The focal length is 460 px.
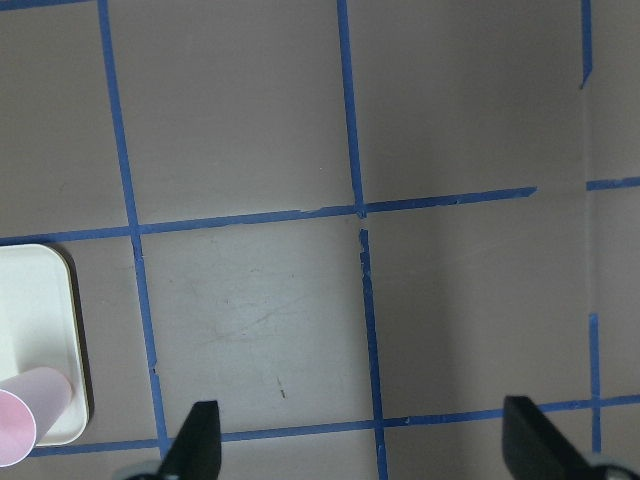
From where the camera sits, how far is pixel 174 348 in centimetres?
50.6

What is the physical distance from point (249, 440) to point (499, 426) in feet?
0.916

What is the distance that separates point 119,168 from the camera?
48.4 cm

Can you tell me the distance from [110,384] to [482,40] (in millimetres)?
537

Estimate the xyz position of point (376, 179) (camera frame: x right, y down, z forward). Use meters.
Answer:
(0.056, -0.065, 0.485)

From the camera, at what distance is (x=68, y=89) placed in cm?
47.5

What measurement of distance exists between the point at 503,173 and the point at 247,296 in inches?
11.81

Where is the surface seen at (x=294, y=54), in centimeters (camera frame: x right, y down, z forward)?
(-2.9, -19.0, 47.1)

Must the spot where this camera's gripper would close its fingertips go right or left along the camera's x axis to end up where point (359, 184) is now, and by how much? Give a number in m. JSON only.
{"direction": "right", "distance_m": 0.026}

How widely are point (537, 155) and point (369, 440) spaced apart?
35.8 cm

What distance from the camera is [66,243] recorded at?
1.617ft

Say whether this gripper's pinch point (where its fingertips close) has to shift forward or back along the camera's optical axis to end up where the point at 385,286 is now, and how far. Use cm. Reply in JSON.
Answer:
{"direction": "forward", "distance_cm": 33.8}

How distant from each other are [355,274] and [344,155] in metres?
0.126

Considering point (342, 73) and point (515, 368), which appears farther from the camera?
point (515, 368)

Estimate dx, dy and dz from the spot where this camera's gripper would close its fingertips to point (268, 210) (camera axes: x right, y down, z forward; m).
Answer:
(-0.070, -0.091, 0.329)

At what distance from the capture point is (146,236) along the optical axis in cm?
49.2

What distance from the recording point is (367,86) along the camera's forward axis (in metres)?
0.474

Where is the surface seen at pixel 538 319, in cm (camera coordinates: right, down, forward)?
(23.4, 8.4, 50.2)

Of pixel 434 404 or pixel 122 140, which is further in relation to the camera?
pixel 434 404

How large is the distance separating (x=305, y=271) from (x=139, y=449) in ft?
0.905

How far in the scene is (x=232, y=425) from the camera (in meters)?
0.516

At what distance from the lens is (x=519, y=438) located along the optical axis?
13.3 cm

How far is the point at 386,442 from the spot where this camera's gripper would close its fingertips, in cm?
39.9

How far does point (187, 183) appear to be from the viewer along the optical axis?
486 mm
